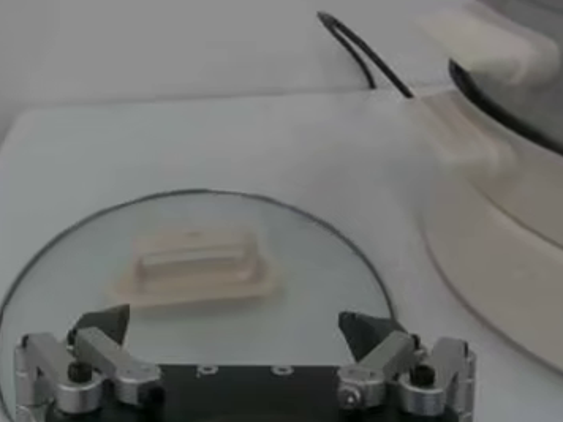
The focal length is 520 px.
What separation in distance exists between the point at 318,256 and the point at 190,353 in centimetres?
13.4

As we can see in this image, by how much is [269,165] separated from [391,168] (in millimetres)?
122

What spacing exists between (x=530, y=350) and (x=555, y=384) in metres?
0.024

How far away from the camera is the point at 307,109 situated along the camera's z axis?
627 mm

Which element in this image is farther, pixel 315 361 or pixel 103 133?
pixel 103 133

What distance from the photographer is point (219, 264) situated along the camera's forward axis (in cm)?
34.6

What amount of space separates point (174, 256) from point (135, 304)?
4.1 centimetres

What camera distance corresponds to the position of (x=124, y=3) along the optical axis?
1.822 ft

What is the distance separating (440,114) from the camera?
36.1 cm

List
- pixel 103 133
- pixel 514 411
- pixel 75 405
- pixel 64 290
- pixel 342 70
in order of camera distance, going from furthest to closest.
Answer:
pixel 342 70 → pixel 103 133 → pixel 64 290 → pixel 514 411 → pixel 75 405

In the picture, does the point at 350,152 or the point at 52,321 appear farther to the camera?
the point at 350,152

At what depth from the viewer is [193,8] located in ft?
1.886

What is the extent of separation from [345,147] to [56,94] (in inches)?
13.69

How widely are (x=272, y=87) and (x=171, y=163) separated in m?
0.198

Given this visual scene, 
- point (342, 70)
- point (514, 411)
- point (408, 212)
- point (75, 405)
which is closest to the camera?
point (75, 405)

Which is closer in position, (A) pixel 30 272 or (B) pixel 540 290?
(B) pixel 540 290

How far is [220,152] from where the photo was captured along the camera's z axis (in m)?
0.540

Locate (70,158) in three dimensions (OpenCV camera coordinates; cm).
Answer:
(-21.8, -5.4, 51.1)

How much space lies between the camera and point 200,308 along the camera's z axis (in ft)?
1.208

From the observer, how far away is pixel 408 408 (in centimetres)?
15.1

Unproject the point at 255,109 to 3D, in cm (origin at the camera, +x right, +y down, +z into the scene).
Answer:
(-3.3, -12.1, 61.9)

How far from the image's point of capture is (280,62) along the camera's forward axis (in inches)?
25.00

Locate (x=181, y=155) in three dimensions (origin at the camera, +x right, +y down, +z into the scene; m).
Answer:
(-0.105, -0.057, 0.529)
